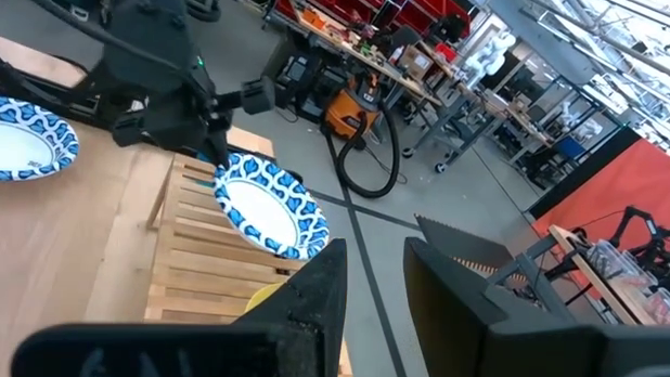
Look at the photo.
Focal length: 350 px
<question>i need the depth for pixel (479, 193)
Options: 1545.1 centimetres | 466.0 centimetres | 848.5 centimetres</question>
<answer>466.0 centimetres</answer>
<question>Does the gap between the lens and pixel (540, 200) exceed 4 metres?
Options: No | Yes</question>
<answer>Yes</answer>
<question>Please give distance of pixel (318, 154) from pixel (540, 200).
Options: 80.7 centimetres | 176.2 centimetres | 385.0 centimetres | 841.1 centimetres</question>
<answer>385.0 centimetres</answer>
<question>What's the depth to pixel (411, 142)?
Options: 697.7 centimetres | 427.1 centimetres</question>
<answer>427.1 centimetres</answer>
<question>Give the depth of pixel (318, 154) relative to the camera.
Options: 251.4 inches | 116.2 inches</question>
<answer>116.2 inches</answer>
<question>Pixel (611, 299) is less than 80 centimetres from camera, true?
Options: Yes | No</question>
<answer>No</answer>
